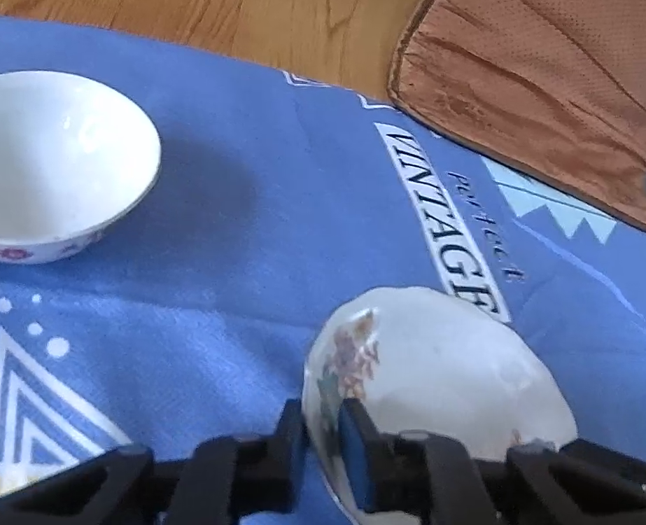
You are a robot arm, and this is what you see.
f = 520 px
<question>Estimate the camera's range to the point at 338,339.
A: 0.038 m
B: 0.328 m
C: 0.160 m
D: 0.078 m</question>
<answer>C</answer>
<question>From the camera's point of view, is the blue cloth near 249,202 or the point at 220,394 farther away?
A: the blue cloth near 249,202
B: the point at 220,394</question>
<answer>A</answer>
<question>quick check: the point at 465,134 or the flowered plate near 431,370 closer to cam?
A: the point at 465,134
B: the flowered plate near 431,370</question>
<answer>B</answer>
<question>What is the depth value of the point at 50,134?
A: 0.107 m
B: 0.179 m
C: 0.300 m</question>
<answer>B</answer>
